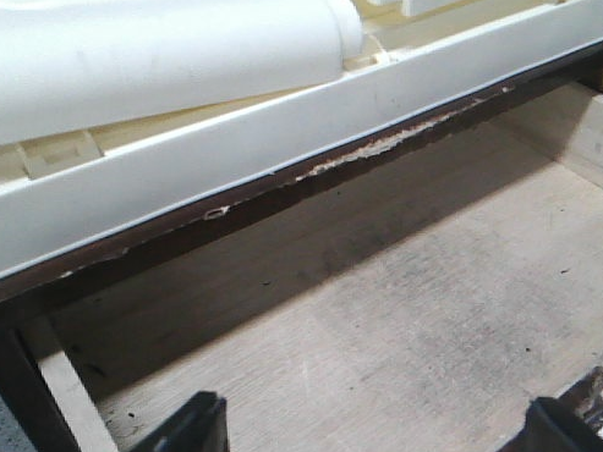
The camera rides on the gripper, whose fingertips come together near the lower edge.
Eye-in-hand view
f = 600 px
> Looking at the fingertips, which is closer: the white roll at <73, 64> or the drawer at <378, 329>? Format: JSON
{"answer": "white roll"}
